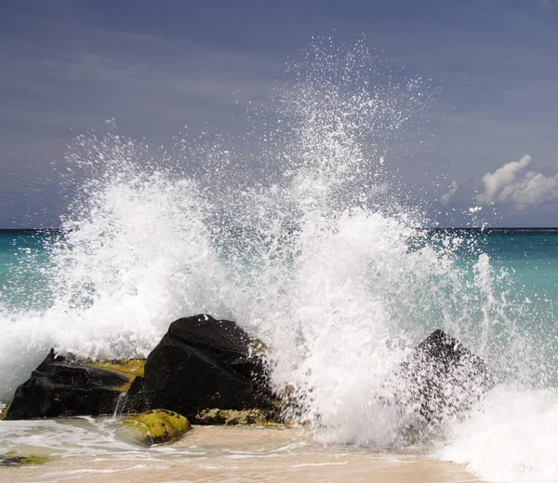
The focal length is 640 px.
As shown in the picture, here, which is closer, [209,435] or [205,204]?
[209,435]

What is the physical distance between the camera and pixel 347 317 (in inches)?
259

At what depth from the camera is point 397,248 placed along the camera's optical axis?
25.3 ft

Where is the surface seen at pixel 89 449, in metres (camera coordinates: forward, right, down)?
(4.98, -1.48, 1.62)

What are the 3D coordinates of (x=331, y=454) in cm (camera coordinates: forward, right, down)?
(501, 41, 167)

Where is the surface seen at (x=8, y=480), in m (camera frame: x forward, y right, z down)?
(4.11, -1.74, 1.54)

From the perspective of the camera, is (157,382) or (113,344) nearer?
(157,382)

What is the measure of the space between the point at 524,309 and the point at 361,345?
347 inches

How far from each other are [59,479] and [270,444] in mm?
1800

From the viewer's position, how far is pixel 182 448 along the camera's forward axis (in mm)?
5176

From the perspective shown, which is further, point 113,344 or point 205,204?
point 205,204

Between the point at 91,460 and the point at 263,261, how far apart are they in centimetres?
457

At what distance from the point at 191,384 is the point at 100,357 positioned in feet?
7.37

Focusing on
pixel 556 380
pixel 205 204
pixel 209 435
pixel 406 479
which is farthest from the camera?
pixel 205 204

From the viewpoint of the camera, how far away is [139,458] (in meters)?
4.77

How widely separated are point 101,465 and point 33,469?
45cm

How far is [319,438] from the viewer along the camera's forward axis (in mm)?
5520

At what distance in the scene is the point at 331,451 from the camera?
5.12m

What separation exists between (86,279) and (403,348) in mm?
5351

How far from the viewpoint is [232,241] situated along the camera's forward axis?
34.7 feet

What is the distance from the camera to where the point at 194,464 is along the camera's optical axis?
4.61 m

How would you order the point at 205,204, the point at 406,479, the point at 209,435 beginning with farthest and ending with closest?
the point at 205,204, the point at 209,435, the point at 406,479

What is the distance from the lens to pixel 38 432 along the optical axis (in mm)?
5512
